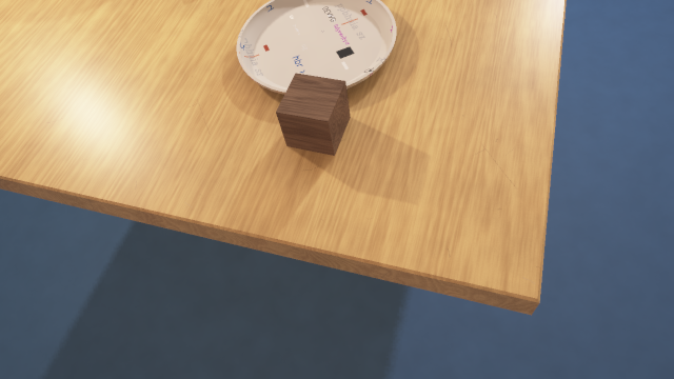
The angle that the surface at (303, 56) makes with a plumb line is 90 deg.
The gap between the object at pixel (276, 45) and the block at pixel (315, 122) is 0.2 inches.
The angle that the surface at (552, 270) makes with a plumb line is 90 deg.
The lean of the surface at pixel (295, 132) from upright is 0 deg.
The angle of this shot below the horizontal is 56 deg.
